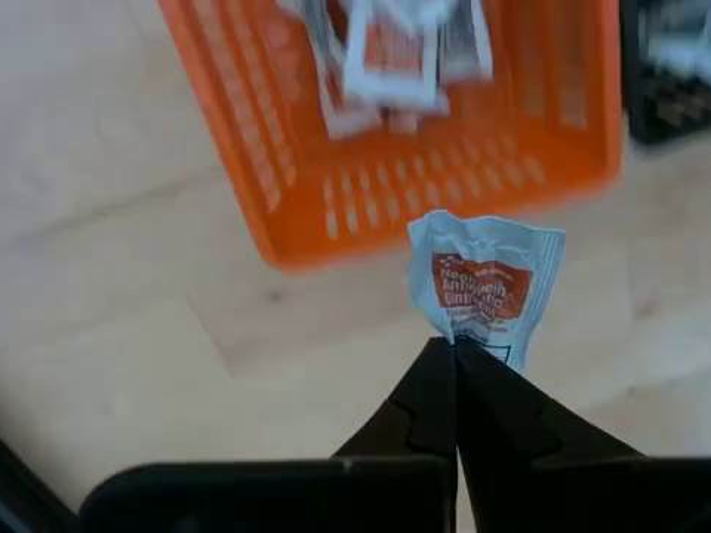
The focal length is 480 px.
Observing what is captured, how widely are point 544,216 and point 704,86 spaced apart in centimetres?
7.7

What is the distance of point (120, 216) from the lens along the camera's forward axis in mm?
198

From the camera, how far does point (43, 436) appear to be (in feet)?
0.803

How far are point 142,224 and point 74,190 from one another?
26mm

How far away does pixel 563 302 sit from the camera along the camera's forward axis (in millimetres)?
224

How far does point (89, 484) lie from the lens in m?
0.261

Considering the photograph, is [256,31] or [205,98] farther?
[256,31]

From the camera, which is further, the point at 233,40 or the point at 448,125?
the point at 448,125

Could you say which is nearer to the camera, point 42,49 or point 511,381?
point 511,381

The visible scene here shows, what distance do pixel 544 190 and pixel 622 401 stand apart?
176 millimetres

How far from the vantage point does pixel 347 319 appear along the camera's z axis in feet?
0.733

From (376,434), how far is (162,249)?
16.6 centimetres

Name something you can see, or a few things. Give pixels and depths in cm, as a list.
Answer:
- orange bin (415, 141): 18.3 cm

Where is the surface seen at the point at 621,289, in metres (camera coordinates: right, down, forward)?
(0.130, 0.011, 0.222)

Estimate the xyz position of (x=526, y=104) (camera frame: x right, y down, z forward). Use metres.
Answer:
(0.063, -0.060, 0.172)

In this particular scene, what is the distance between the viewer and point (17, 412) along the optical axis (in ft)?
0.779

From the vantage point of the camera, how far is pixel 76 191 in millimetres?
192

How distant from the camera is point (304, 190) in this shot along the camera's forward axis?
177 mm
